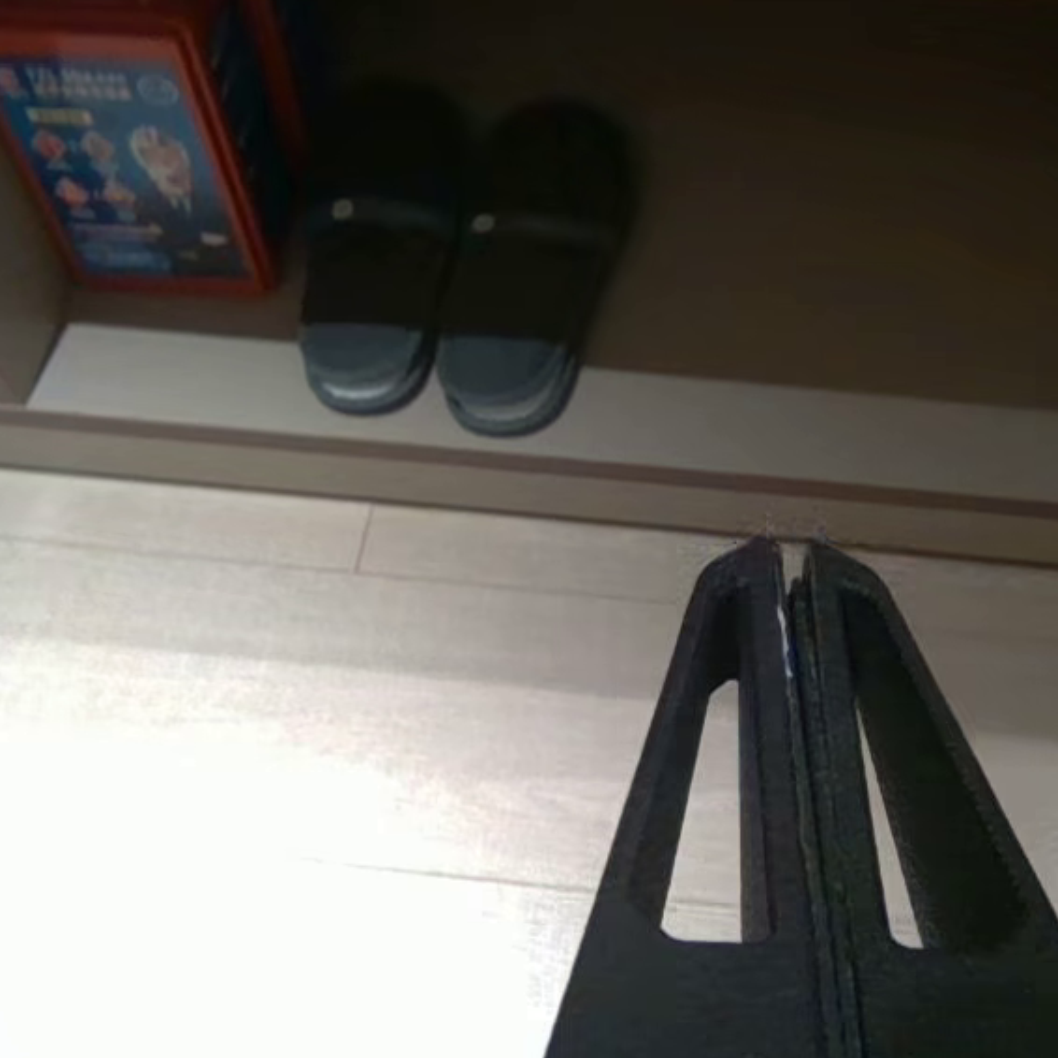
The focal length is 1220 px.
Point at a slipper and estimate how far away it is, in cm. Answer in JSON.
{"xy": [548, 219], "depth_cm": 80.6}
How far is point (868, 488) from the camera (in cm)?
75.9
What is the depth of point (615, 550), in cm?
82.1
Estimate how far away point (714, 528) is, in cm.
80.2
